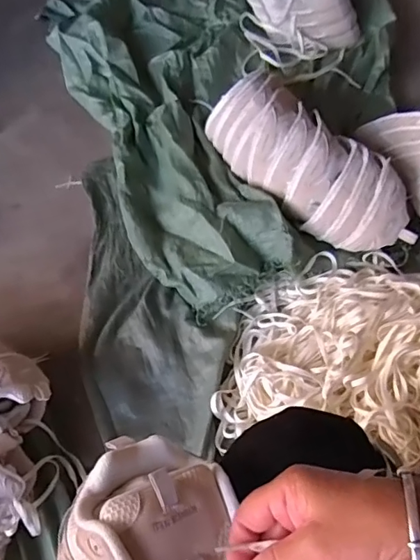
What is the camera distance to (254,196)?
926 mm

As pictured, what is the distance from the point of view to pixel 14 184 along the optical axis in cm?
111.2

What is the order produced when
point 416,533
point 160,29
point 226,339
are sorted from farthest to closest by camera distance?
point 160,29
point 226,339
point 416,533

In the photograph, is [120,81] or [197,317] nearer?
[197,317]

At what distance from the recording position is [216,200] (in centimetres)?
93.6

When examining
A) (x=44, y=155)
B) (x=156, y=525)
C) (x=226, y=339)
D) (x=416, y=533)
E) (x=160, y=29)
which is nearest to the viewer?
(x=416, y=533)

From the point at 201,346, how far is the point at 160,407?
4.77 inches

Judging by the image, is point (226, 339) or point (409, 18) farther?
point (409, 18)

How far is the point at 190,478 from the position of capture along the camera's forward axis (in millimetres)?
327

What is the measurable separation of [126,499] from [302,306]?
1.953ft

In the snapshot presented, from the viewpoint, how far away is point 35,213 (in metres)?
1.075

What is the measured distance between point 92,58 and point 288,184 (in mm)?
607

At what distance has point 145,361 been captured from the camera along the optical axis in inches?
33.62

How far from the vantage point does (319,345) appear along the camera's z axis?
2.471ft

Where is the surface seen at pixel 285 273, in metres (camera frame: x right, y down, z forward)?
(0.135, -0.007, 0.895)

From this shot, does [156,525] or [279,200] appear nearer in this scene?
[156,525]

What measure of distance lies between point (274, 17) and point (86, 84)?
0.442 metres

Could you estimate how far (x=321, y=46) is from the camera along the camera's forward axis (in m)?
1.222

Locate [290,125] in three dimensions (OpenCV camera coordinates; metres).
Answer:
(0.137, -0.249, 0.884)

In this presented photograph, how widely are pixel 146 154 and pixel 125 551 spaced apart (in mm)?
888

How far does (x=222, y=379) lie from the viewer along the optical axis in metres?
0.818

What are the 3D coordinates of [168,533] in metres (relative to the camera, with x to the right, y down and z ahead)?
(-0.026, 0.161, 0.300)

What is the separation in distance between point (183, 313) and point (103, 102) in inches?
21.28
